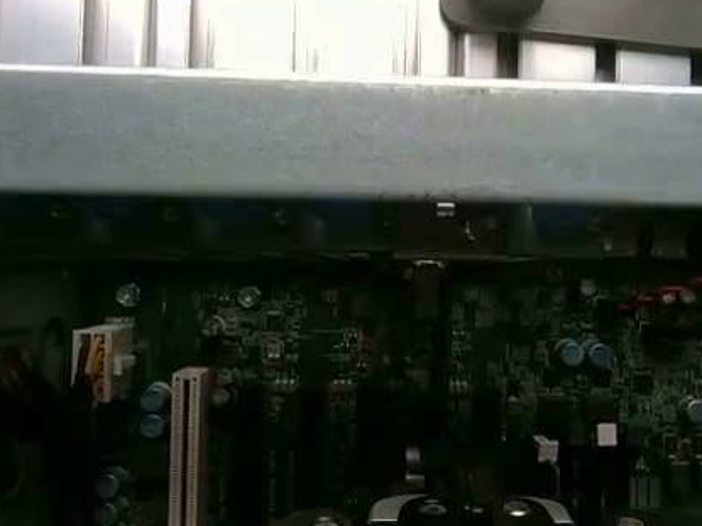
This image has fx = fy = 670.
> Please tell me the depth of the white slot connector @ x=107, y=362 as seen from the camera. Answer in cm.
20.7 centimeters
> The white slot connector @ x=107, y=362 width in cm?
2.0 centimeters
